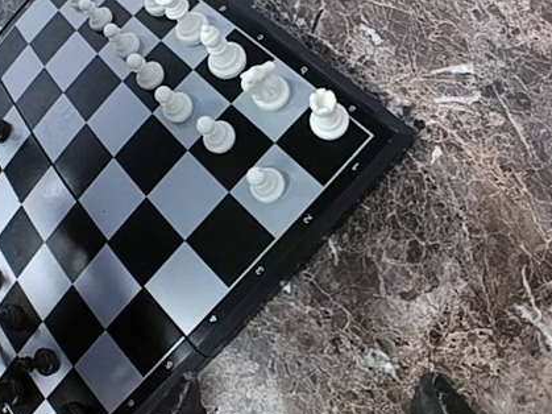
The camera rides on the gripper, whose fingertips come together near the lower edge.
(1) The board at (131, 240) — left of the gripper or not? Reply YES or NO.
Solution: YES
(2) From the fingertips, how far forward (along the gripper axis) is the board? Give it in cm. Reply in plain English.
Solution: Looking down the gripper's axis, the fingertips are behind the board by 11.4 centimetres.
